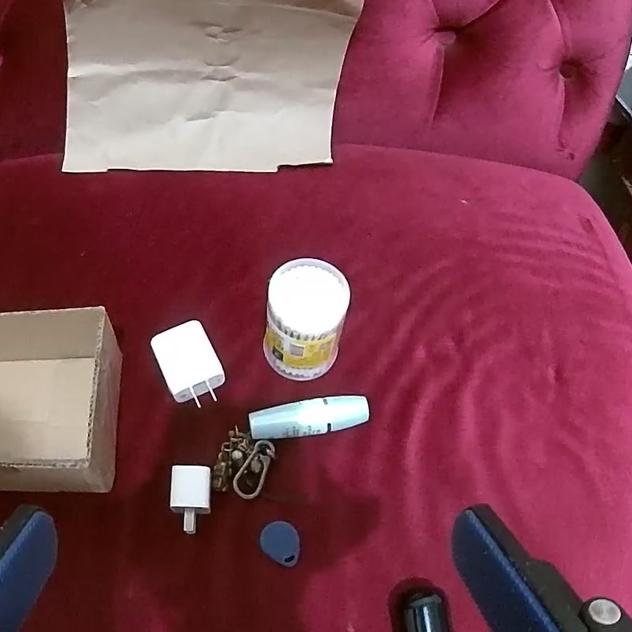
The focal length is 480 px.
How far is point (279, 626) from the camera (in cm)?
29.0
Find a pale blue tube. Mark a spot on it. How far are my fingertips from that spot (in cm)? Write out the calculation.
Where the fingertips would meet: pixel (260, 503), depth ≈ 12.9 cm
Pale blue tube: pixel (308, 416), depth ≈ 33.7 cm
Forward = object depth − fingertip depth = 33.7 − 12.9 = 20.8 cm
Right of the fingertips ≈ 3.5 cm
Down from the fingertips ≈ -0.4 cm
Distance = √(forward² + right² + down²) = √(20.8² + 3.5² + (-0.4)²) = 21.1 cm
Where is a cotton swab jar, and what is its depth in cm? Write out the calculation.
Pixel: (308, 316)
Edges: (266, 316), (344, 323)
Span in pixels = √((344 − 266)² + (323 − 316)²) = 78 px
True span ≈ 5.2 cm
Distance = focal length × true span ÷ span in pixels = 480 × 5.2 ÷ 78 = 32.0 cm
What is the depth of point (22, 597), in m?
0.087
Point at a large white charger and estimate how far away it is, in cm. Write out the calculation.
Pixel: (188, 361)
Edges: (173, 326), (202, 395)
Span in pixels = √((202 − 173)² + (395 − 326)²) = 75 px
True span ≈ 5.7 cm
Distance = focal length × true span ÷ span in pixels = 480 × 5.7 ÷ 75 = 36.5 cm
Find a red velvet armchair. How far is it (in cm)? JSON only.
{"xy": [502, 375], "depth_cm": 38.0}
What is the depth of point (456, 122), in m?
0.494
